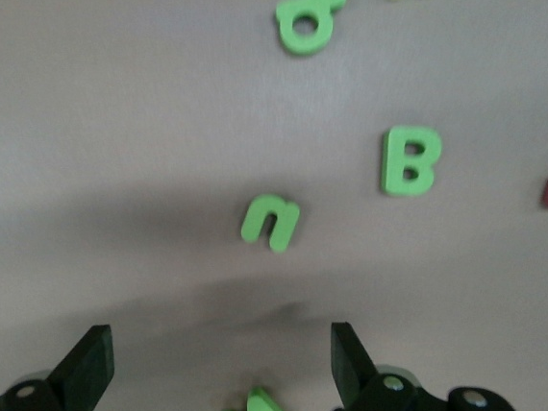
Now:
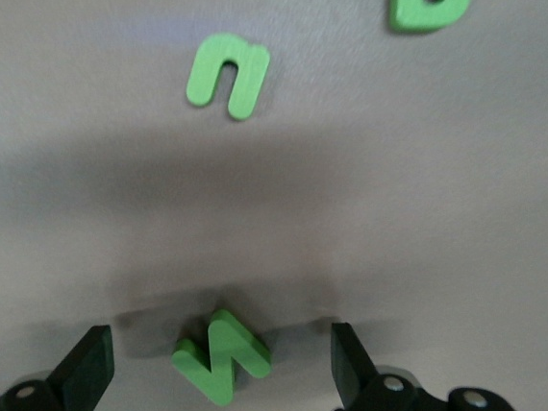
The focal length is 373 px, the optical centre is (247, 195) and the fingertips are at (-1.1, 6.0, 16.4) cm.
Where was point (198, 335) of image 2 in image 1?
[239, 409]
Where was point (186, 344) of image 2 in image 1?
out of view
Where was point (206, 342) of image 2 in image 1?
out of view
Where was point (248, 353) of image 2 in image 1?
out of view
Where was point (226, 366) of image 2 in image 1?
out of view
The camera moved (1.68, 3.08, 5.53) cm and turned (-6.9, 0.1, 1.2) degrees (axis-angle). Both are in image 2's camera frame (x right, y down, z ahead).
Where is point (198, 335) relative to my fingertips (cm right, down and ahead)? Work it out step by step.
Same point in image 1: (239, 409)
Lens distortion: small
Without the rotation = (239, 409) rotated by (6.9, -0.1, -1.2) degrees = (243, 353)
Parallax in x = 243 - 198 = 45 px
Pixels from centre = 243 - 247 = -4 px
Depth = (focal length * move right - pixels from centre * move ahead) / parallax = (373 * 1.68 - (-4) * 5.53) / 45 = (626.64 - (-22.12)) / 45 = 648.76 / 45 = 14.4 cm
Right of the camera = (x - centre x) * depth / focal length = (198 - 247) * 14.4 / 373 = -1.9 cm
Down from the camera = (y - centre y) * depth / focal length = (335 - 195) * 14.4 / 373 = 5.4 cm
From the fingertips = (right, down, depth) - fingertips = (-1.9, 5.4, 14.4) - (-1.1, 6.0, 16.4) = (-0.8, -0.6, -2.0) cm
Between the fingers? yes
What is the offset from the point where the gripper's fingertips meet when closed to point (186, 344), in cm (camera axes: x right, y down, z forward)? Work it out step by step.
Same point in image 1: out of view, so can't triangulate
Depth by eye ~ 14.8 cm
Right of the camera = (x - centre x) * depth / focal length = (186 - 247) * 14.8 / 373 = -2.4 cm
Down from the camera = (y - centre y) * depth / focal length = (344 - 195) * 14.8 / 373 = 5.9 cm
From the fingertips = (right, down, depth) - fingertips = (-2.4, 5.9, 14.8) - (-1.1, 6.0, 16.4) = (-1.3, -0.1, -1.6) cm
Between the fingers? yes
